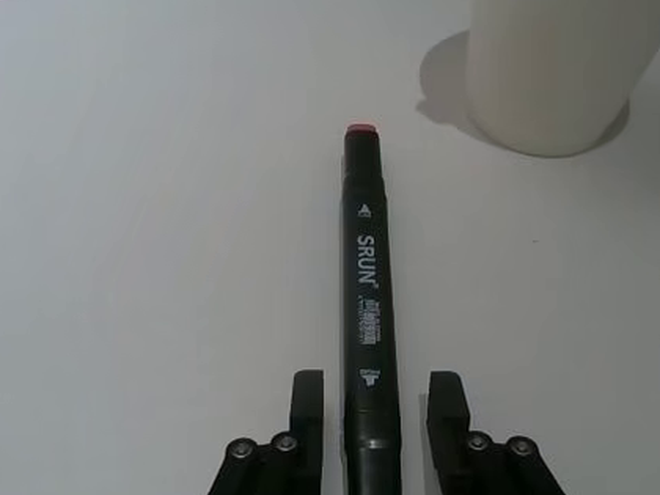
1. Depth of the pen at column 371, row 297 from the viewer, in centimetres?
17.9 centimetres.
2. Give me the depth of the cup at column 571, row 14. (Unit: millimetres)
193 millimetres.
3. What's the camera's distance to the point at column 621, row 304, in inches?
7.9 inches.
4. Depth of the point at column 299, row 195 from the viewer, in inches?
9.0 inches.
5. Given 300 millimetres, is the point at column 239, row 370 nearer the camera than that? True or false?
True.
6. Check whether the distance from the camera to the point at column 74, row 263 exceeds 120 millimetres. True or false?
True.
